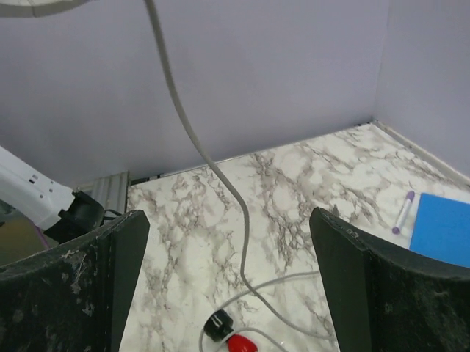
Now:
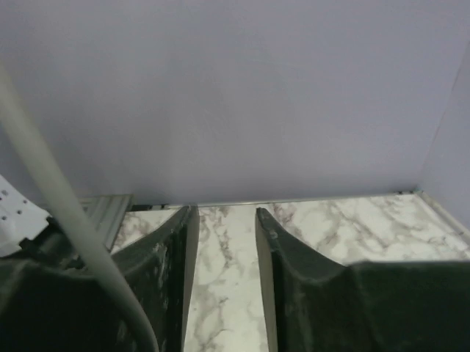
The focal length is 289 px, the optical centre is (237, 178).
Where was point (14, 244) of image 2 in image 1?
[55, 215]
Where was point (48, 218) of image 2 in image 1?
[73, 193]
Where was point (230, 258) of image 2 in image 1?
[228, 202]
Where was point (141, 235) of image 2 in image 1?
[147, 201]
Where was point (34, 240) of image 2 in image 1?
[68, 210]
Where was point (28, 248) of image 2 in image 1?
[66, 217]
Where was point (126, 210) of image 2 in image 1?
[127, 185]
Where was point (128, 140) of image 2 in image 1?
[115, 122]
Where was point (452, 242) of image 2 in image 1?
[403, 154]
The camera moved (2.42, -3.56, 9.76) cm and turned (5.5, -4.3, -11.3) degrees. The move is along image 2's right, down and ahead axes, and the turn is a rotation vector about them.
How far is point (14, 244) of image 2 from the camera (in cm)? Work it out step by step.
In image 1: (55, 215)
Lens distortion: small
Without the rotation = (55, 215) rotated by (-5.5, 4.3, 11.3) degrees = (76, 208)
Shift in x = 76 - 14 = 62 px
Pixels from centre = 76 - 237 = -161 px
Depth = (focal length * move right - pixels from centre * move ahead) / shift = (289 * 2.42 - (-161) * 9.76) / 62 = (699.38 - (-1571.36)) / 62 = 2270.74 / 62 = 36.6 cm
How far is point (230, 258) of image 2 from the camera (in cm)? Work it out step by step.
In image 1: (228, 202)
Lens distortion: small
Without the rotation = (228, 202) rotated by (-5.5, 4.3, 11.3) degrees = (242, 230)
Shift in y = 230 - 258 = -28 px
Pixels from centre = 230 - 178 = 52 px
Depth = (focal length * move down - pixels from centre * move ahead) / shift = (289 * (-3.56) - 52 * 9.76) / (-28) = (-1028.84 - 507.52) / (-28) = -1536.36 / (-28) = 54.9 cm
